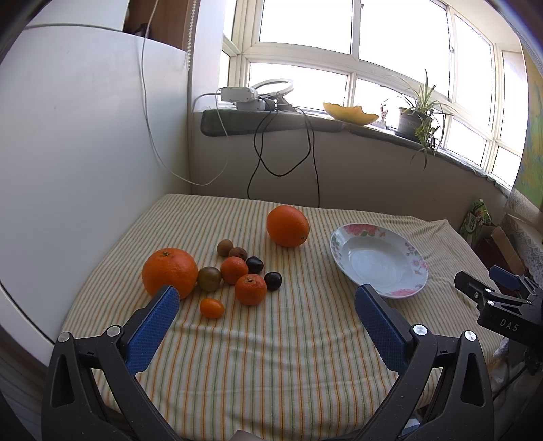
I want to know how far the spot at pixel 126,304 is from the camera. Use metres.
about 0.21 metres

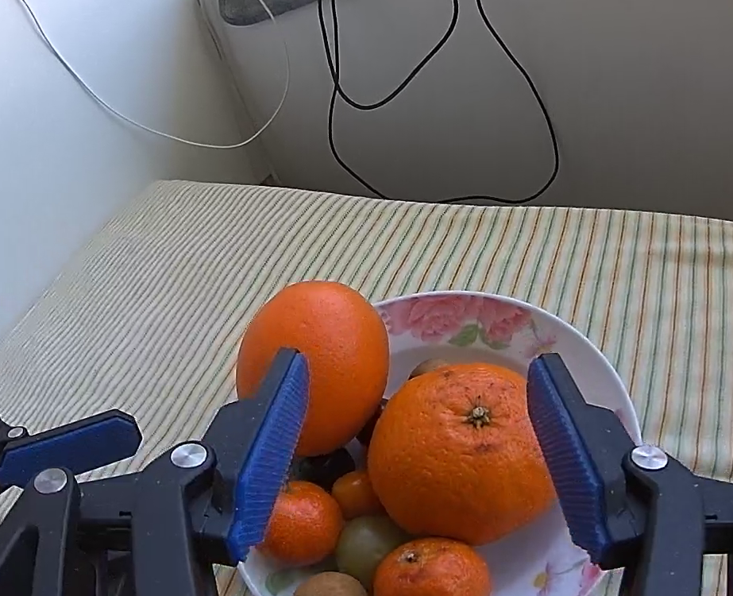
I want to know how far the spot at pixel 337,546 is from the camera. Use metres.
about 0.17 metres

